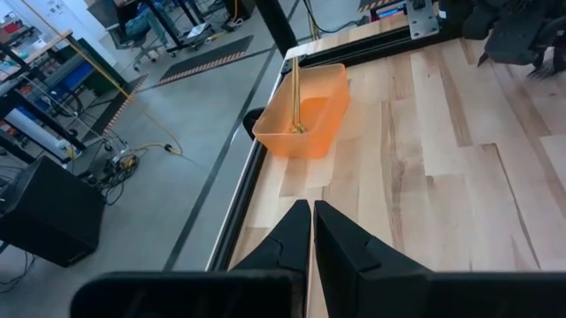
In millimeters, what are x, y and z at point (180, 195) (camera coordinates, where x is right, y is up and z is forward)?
(-746, -243, 2039)

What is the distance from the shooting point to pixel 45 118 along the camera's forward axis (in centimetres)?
280.0

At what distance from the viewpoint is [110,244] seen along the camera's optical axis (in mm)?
2004

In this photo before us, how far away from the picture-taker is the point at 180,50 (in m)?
4.474

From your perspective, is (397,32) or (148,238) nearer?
(397,32)

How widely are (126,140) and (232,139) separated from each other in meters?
1.566

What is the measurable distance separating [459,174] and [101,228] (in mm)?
2501

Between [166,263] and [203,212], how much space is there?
14.14 inches

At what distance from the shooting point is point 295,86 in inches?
22.15

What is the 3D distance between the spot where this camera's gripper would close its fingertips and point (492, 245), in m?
0.284

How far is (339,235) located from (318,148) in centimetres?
39.7

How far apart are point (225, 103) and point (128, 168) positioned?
106.2 cm

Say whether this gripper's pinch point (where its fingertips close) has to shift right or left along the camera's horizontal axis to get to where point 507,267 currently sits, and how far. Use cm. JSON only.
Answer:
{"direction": "right", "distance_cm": 20.6}

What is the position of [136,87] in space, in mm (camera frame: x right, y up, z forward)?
(-2186, 1083, 4176)

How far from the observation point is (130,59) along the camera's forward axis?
5028mm

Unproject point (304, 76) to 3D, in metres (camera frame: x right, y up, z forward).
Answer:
(0.039, 0.173, 0.582)

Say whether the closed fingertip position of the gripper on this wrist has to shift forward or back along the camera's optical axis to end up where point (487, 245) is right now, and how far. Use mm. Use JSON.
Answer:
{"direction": "forward", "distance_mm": 187}

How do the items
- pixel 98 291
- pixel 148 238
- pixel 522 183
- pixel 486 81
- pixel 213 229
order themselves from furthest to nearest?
pixel 148 238, pixel 213 229, pixel 486 81, pixel 522 183, pixel 98 291

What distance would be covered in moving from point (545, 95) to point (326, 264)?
0.467 m

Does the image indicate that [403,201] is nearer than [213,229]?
Yes

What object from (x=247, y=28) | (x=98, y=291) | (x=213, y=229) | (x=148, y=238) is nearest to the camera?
(x=98, y=291)

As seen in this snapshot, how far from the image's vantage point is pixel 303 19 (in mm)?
3168

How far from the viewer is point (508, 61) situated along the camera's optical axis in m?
0.344

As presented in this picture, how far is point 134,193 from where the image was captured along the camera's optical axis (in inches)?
91.54

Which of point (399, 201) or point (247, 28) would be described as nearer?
point (399, 201)

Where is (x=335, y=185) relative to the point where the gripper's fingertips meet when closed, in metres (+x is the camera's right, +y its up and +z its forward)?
(0.066, -0.016, 0.324)

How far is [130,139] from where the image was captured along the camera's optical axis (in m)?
3.068
